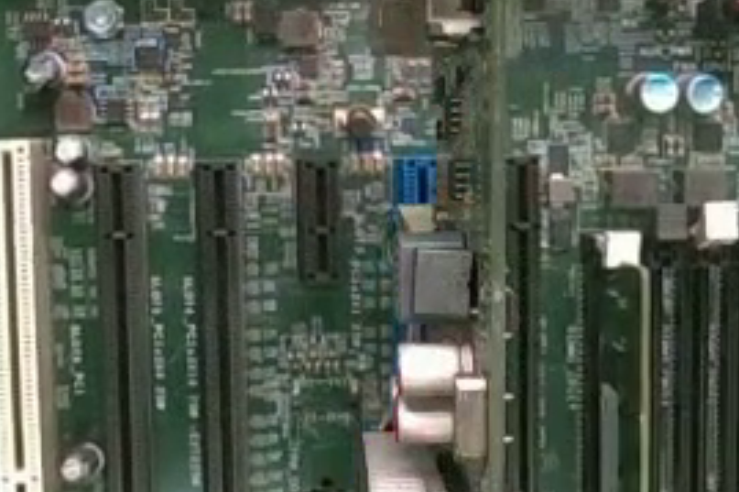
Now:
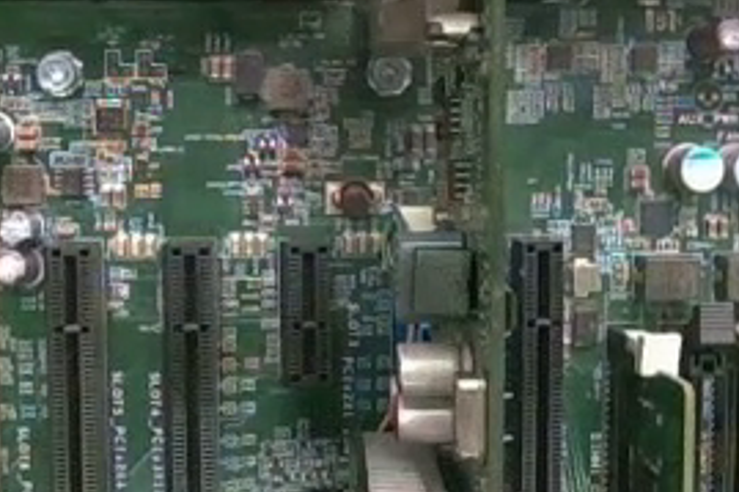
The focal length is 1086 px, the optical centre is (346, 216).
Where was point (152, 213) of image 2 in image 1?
[184, 138]
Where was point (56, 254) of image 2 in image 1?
[104, 171]
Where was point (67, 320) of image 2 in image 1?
[114, 227]
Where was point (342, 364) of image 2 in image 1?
[350, 267]
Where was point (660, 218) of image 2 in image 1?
[625, 138]
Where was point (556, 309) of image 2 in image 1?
[534, 215]
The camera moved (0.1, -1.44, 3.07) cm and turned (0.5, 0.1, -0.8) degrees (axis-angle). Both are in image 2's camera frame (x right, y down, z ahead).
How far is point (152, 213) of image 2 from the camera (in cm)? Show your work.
In image 1: (184, 138)
Lens distortion: small
With the camera's turn undone = (184, 138) rotated by (-0.5, -0.1, 0.8) degrees = (183, 145)
Shift in y = 145 - 213 = -68 px
Pixels from centre = 145 - 216 = -71 px
Depth = (focal length * move down - pixels from centre * move ahead) / shift = (1086 * (-1.44) - (-71) * 3.07) / (-68) = (-1563.84 - (-217.97)) / (-68) = -1345.87 / (-68) = 19.8 cm
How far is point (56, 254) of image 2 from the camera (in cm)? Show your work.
In image 1: (104, 171)
Lens distortion: small
With the camera's turn undone = (104, 171) rotated by (-0.5, -0.1, 0.8) degrees = (103, 177)
Shift in y = 177 - 254 = -77 px
Pixels from centre = 177 - 216 = -39 px
Depth = (focal length * move down - pixels from centre * move ahead) / shift = (1086 * (-1.44) - (-39) * 3.07) / (-77) = (-1563.84 - (-119.73)) / (-77) = -1444.11 / (-77) = 18.8 cm
